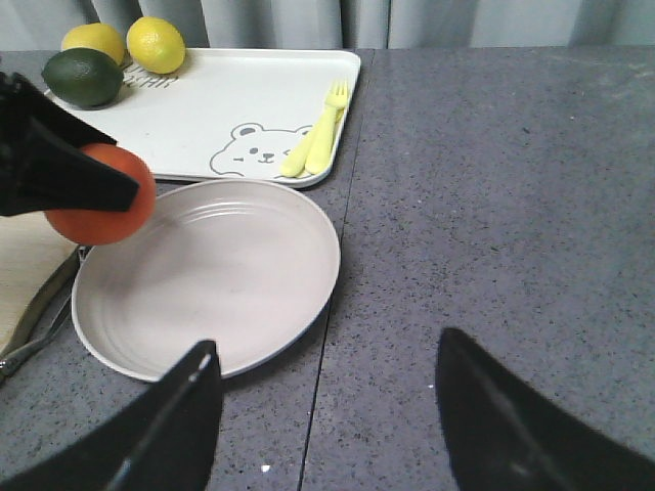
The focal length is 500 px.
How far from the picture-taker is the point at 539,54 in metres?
0.610

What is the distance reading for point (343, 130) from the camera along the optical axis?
53.2 centimetres

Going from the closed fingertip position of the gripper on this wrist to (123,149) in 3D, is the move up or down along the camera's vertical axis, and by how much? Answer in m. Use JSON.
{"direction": "up", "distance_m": 0.088}

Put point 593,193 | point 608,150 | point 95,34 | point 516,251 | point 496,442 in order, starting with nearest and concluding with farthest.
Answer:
1. point 496,442
2. point 516,251
3. point 593,193
4. point 608,150
5. point 95,34

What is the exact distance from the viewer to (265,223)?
0.431 m

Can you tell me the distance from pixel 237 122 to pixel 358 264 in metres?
0.257

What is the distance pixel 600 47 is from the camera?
60.8 cm

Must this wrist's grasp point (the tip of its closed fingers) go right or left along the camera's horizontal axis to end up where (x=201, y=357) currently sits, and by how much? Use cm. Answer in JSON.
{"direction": "left", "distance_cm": 2.8}

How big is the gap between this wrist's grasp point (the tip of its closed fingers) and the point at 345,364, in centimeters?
21.9

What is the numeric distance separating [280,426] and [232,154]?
0.297 meters

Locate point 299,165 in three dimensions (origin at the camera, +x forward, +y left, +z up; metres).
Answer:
(0.479, 0.030, 0.066)

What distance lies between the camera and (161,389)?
90 millimetres

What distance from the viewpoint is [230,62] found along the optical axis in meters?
0.670

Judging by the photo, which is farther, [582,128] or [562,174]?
[582,128]

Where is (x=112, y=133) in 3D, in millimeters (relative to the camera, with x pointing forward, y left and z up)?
(568, 246, 114)

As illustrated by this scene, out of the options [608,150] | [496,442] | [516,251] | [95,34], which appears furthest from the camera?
[95,34]

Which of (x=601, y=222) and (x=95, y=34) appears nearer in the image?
(x=601, y=222)

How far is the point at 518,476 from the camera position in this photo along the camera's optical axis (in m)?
0.081

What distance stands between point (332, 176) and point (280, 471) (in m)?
0.271

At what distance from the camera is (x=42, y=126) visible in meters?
0.275

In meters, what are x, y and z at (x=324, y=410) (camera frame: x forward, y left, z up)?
(0.308, 0.003, -0.108)

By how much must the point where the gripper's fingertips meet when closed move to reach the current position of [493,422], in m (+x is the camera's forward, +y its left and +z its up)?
(-0.027, -0.028, -0.002)

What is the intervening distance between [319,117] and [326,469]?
1.227 feet

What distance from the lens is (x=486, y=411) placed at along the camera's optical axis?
93 mm

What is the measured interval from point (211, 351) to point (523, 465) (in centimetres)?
6.8

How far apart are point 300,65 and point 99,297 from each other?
0.399 meters

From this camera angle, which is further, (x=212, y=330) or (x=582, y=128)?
(x=582, y=128)
